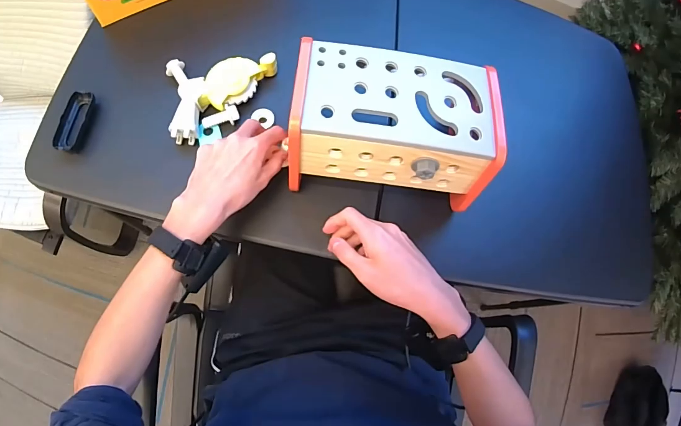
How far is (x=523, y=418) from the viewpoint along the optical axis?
360mm

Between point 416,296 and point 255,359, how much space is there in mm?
285

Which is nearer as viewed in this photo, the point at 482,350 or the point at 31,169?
the point at 482,350

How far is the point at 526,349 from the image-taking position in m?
0.493

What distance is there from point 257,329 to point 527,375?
16.81 inches

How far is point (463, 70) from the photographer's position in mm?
433

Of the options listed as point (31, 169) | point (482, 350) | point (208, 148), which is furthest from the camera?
point (31, 169)

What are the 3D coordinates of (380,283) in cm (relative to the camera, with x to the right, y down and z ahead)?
(4.3, 7.3, 39.7)

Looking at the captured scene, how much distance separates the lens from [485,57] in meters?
0.639

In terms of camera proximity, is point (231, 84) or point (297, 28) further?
point (297, 28)

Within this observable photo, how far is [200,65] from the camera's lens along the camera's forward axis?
0.565 metres

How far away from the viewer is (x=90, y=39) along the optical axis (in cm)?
57.3

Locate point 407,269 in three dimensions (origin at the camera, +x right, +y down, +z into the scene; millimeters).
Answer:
(71, 58, 394)

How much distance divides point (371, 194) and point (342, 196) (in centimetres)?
4.0

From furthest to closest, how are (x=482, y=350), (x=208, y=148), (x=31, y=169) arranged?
(x=31, y=169) → (x=208, y=148) → (x=482, y=350)

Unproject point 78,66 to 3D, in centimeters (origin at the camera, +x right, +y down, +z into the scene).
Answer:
(-47.8, -27.4, 55.1)

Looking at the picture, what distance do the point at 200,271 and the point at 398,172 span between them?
262 mm

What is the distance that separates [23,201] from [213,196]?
0.801m

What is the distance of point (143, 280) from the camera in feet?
1.127

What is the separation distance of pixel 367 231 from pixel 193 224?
0.185 metres

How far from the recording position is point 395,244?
40.5 cm

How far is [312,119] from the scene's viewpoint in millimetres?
396
